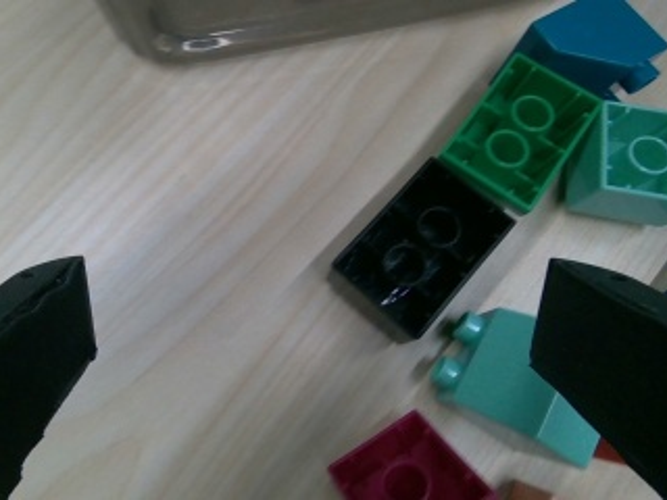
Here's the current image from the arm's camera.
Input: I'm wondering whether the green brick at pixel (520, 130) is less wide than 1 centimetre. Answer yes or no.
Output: No.
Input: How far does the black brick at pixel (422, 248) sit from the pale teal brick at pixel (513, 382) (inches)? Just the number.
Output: 1.7
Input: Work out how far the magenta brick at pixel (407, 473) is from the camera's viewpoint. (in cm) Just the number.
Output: 12.1
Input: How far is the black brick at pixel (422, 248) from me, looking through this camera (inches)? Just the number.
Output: 5.4
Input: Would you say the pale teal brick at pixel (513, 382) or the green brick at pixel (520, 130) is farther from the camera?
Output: green brick
